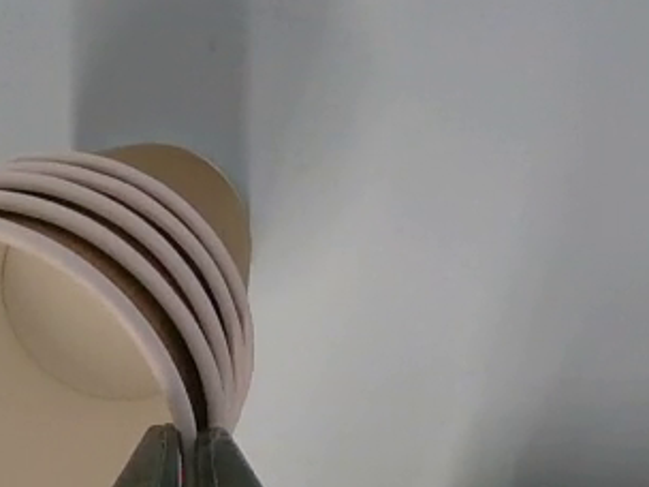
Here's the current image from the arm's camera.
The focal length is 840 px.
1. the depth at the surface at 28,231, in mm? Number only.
132
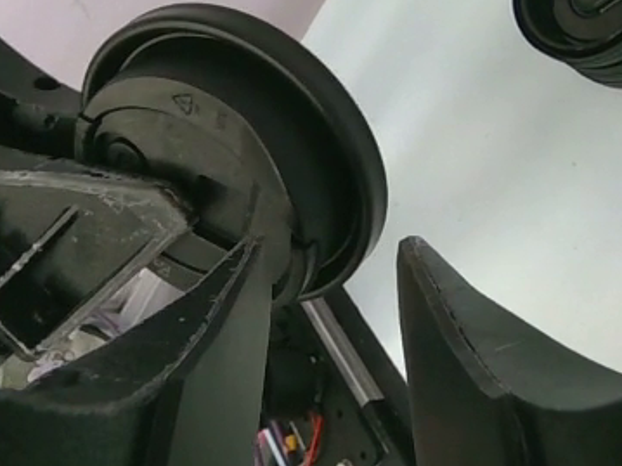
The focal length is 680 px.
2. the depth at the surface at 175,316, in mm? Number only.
101
